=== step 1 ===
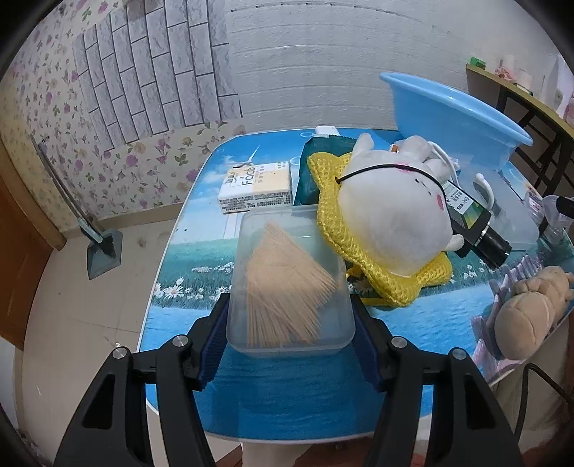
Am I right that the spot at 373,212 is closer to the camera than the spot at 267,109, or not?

yep

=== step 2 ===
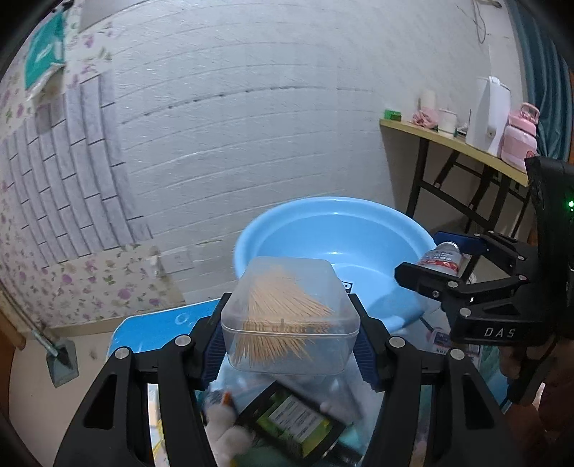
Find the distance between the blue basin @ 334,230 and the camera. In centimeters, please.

That's 36.0 cm.

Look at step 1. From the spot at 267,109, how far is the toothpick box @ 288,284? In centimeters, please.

72.2 cm or so.

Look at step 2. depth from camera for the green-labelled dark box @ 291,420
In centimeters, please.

Around 15.2 cm.

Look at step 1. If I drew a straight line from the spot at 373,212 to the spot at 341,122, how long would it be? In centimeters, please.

Estimated: 74.3 cm.

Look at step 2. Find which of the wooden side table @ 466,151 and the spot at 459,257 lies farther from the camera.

Looks like the wooden side table @ 466,151.

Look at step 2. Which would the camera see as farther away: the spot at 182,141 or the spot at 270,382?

The spot at 182,141 sits farther back.

